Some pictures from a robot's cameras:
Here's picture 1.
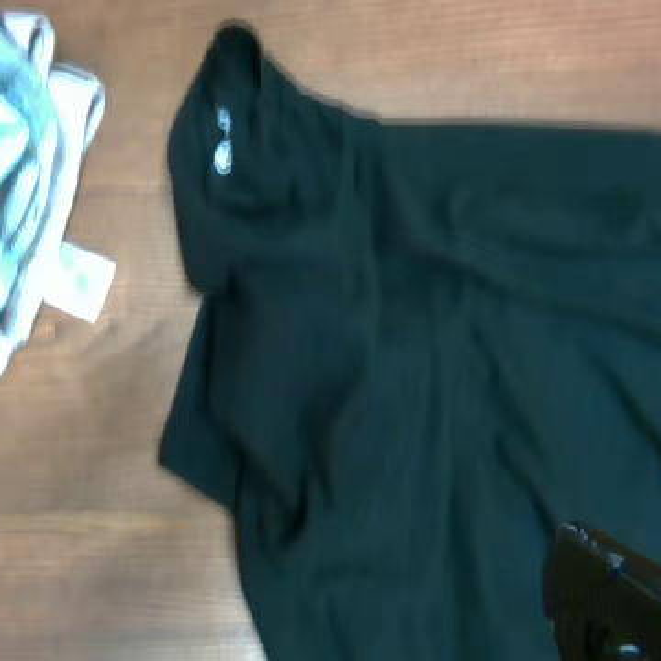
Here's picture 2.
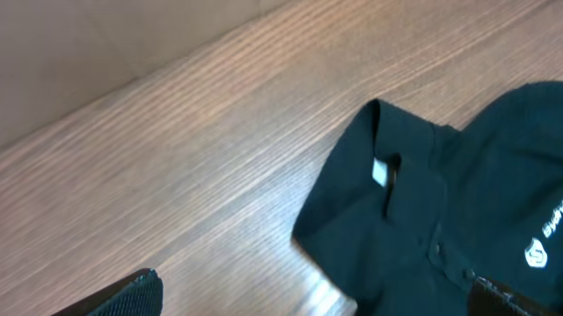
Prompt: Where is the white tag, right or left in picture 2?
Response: right

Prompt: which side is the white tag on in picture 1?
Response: left

